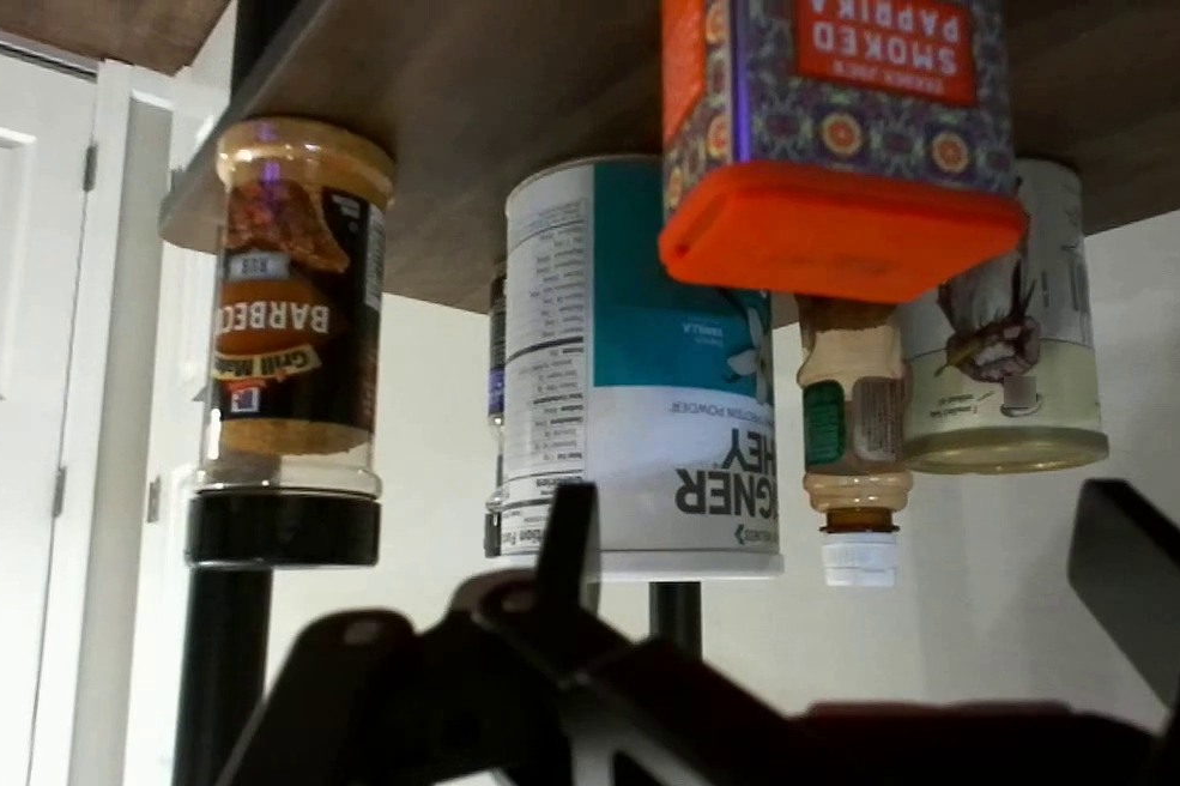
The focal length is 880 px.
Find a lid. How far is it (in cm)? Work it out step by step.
Pixel: (842, 233)
Edges: (671, 215), (1005, 252)
Size in the image = √((1005 − 671)² + (252 − 215)²) = 336 px
Real size ≈ 6.7 cm
Depth = focal length × real size ÷ size in the image = 880 × 6.7 ÷ 336 = 17.5 cm
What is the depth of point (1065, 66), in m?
0.248
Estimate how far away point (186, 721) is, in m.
0.320
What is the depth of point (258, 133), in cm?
27.0
